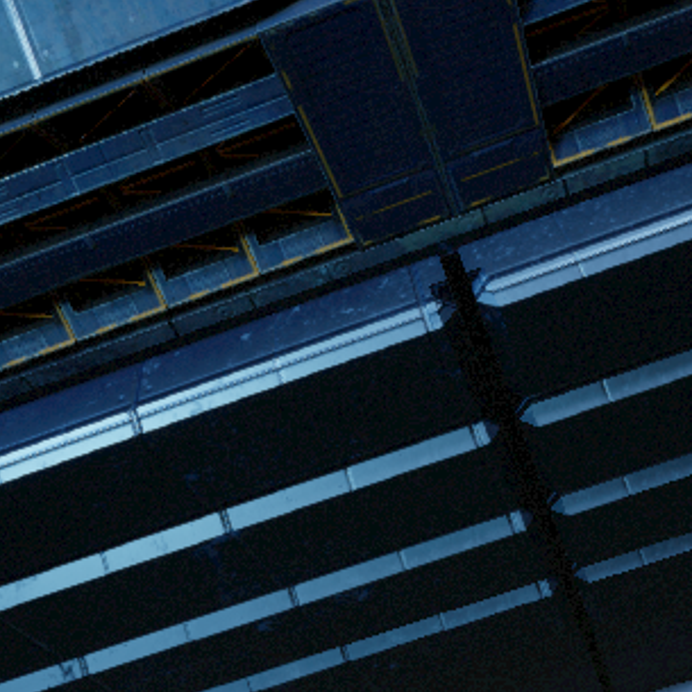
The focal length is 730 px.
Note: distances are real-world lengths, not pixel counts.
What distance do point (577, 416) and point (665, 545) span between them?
1830 mm

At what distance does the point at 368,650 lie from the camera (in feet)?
18.1

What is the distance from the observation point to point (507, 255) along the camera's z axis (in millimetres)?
3427

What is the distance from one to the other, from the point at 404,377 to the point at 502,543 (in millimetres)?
1723

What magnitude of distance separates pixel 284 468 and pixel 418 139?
187 cm

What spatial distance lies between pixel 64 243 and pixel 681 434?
137 inches

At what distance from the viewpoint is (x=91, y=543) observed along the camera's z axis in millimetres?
4232

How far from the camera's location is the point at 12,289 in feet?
11.7

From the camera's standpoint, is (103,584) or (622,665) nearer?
(103,584)

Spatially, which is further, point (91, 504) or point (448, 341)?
point (91, 504)

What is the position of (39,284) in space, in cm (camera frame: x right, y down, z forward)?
(-143, -31, 357)

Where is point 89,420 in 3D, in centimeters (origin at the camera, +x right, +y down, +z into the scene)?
(-124, 35, 375)

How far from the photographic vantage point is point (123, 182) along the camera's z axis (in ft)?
11.3

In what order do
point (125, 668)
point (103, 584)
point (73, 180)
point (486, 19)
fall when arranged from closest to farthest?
point (486, 19) < point (73, 180) < point (103, 584) < point (125, 668)

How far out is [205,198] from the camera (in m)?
3.32

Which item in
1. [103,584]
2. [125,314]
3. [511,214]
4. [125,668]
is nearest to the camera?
[511,214]

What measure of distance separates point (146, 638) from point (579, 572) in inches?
118

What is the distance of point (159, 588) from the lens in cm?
461

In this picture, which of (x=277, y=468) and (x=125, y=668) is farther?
(x=125, y=668)

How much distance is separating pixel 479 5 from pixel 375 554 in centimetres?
342

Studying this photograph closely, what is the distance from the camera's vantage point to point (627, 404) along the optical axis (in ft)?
12.8

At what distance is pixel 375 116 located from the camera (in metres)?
3.10

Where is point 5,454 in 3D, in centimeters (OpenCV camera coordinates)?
(-165, 51, 382)
